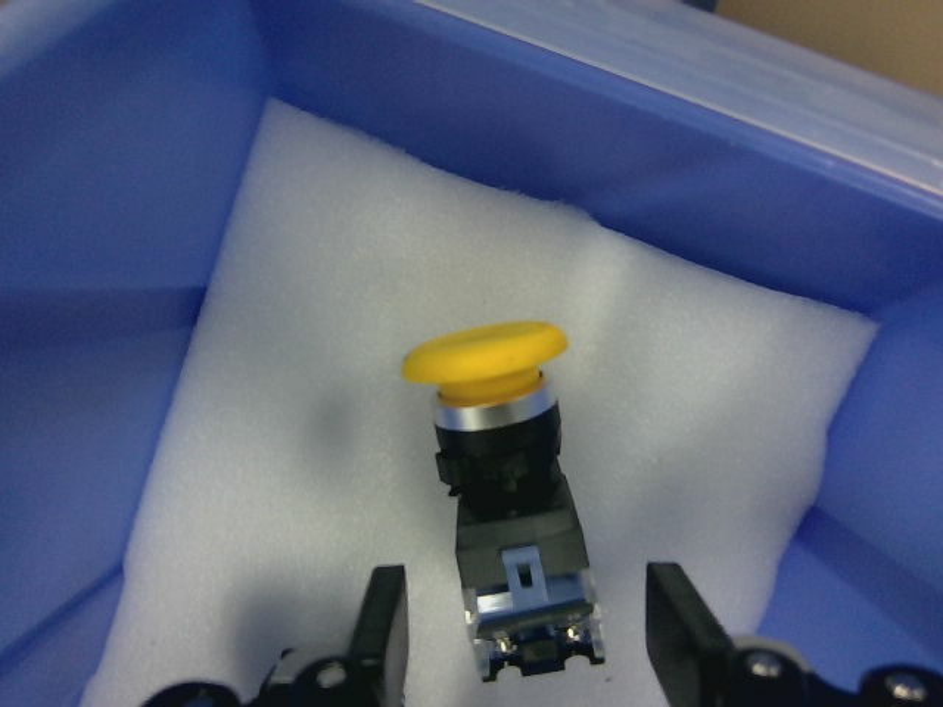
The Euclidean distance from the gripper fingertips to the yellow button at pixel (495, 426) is 4.3 cm.
